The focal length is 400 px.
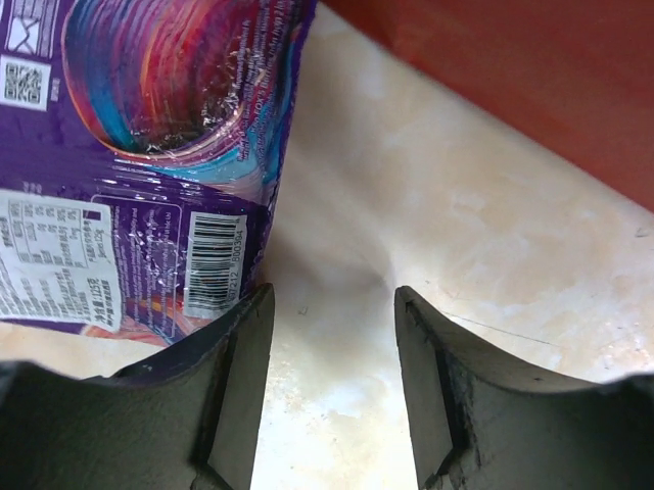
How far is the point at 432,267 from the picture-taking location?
0.157 meters

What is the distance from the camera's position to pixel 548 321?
0.165 metres

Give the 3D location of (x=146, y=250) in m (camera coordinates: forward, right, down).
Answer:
(0.106, -0.049, 0.001)

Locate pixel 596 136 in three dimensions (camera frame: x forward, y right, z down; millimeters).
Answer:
(149, 100, -41)

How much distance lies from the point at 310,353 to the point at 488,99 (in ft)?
0.387

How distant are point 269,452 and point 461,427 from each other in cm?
12.4

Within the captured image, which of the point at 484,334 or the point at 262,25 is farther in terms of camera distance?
the point at 484,334

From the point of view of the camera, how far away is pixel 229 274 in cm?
11.7

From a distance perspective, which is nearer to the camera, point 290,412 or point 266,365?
point 266,365

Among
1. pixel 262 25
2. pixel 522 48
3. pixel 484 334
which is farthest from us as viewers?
pixel 484 334

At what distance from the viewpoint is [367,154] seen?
145mm

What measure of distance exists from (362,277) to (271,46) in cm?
8.9

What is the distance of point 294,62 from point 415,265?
0.088 m

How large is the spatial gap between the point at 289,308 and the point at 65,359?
0.295 feet

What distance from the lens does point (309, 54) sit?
0.137 metres

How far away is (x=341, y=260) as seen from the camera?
0.153 m

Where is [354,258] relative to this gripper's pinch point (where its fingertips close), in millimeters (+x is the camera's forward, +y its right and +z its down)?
(4, 7, -14)

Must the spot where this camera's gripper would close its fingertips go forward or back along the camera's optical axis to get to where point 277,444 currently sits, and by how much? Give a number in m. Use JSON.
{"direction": "forward", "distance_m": 0.020}

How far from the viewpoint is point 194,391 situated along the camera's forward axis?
0.068 meters

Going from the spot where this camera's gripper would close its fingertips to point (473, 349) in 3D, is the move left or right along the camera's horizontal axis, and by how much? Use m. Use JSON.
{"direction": "right", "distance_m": 0.030}

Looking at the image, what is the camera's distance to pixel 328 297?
15.6 centimetres

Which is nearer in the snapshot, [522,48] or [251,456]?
[251,456]

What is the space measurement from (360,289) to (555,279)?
80 mm

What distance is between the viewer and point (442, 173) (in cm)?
14.9

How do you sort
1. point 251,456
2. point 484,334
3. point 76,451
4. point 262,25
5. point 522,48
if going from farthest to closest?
1. point 484,334
2. point 522,48
3. point 251,456
4. point 262,25
5. point 76,451

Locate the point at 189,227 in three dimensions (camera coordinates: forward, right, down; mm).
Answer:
(105, -38, -5)

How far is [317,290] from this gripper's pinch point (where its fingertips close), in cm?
0.9
